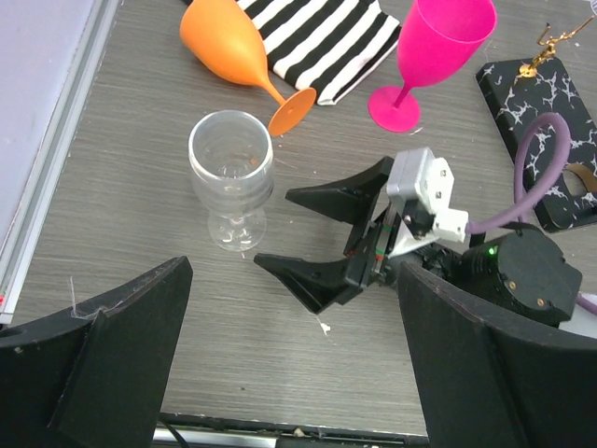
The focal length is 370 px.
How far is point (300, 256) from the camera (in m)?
0.424
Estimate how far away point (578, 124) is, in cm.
51.8
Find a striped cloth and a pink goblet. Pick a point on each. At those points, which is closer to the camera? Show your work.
Striped cloth: pixel (324, 44), depth: about 51.4 cm
Pink goblet: pixel (434, 32), depth: about 34.0 cm
Compare the depths: 34.0 < 51.4
Answer: pink goblet
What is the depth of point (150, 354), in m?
0.109
